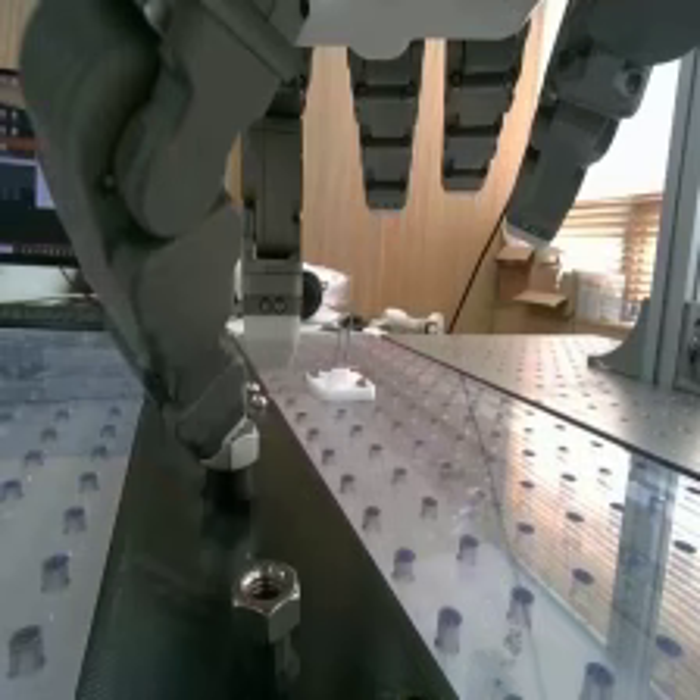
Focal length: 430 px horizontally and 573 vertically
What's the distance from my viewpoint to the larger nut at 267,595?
8.8 cm

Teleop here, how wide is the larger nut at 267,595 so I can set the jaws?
1.2 cm

